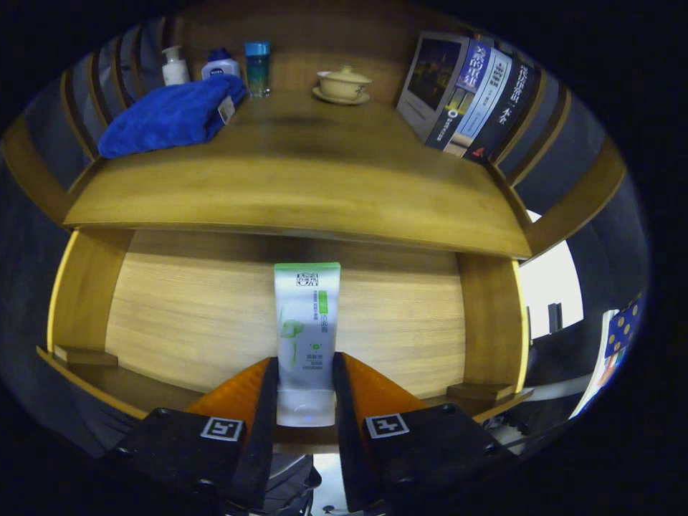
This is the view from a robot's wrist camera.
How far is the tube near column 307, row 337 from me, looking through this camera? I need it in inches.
5 inches.
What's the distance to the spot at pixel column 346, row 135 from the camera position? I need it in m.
0.26 metres.
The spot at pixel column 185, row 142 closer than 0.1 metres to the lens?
No.
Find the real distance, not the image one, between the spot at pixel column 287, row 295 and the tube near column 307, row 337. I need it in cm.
3 centimetres.
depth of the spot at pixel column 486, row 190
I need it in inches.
10 inches.
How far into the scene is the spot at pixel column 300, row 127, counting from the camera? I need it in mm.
252 millimetres.
